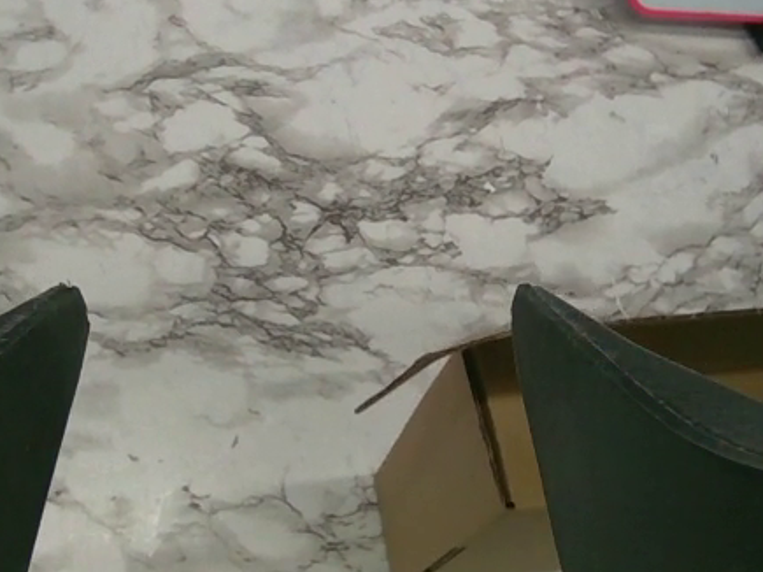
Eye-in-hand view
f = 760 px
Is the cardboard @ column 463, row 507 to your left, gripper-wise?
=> No.
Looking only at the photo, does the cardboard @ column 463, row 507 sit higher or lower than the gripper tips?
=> Lower.
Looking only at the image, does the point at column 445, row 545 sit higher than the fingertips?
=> No.
